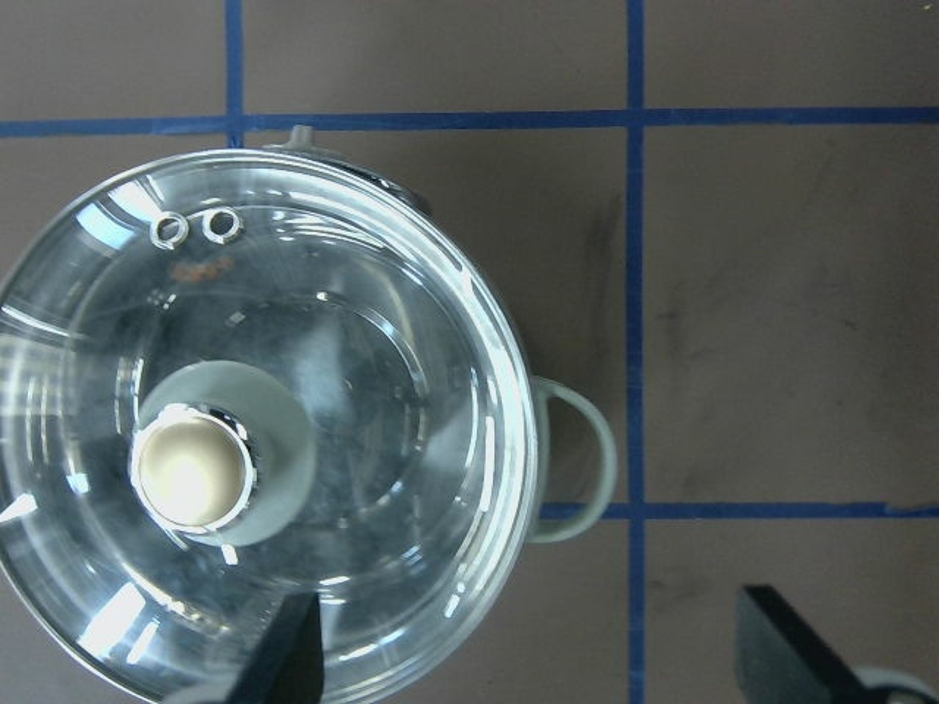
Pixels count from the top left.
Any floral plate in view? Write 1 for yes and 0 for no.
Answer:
0
